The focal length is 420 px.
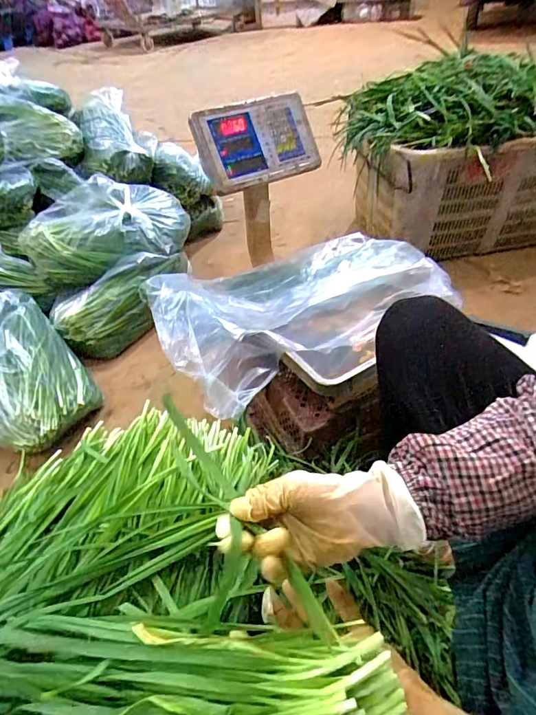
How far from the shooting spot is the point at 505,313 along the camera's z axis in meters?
1.250

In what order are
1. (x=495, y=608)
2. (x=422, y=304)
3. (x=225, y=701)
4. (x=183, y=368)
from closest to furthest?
(x=225, y=701), (x=495, y=608), (x=422, y=304), (x=183, y=368)

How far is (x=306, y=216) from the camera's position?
1.765 meters

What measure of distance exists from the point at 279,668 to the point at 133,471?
0.303 metres

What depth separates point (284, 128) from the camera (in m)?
0.861

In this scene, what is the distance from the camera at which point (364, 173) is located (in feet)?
4.685

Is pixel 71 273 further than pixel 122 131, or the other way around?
pixel 122 131

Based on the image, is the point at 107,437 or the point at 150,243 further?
the point at 150,243

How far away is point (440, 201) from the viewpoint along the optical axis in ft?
3.917

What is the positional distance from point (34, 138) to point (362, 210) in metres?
1.172

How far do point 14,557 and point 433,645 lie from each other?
587 mm

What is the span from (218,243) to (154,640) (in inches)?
54.89

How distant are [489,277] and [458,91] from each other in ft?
1.737

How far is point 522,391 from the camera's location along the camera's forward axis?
1.216ft

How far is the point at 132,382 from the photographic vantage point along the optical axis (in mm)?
1105

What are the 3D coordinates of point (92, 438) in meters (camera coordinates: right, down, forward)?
(-0.295, 0.135, 0.703)

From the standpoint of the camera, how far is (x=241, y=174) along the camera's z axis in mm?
831

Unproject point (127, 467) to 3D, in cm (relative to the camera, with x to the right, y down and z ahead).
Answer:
(-18.5, 14.4, 55.0)

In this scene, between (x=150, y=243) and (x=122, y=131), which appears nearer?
(x=150, y=243)

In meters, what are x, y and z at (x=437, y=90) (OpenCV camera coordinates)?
(0.456, -0.718, 1.127)

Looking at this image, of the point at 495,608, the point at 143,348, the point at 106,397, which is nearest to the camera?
the point at 495,608

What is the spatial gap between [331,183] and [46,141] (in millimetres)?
1022

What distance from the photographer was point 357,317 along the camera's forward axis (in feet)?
2.704
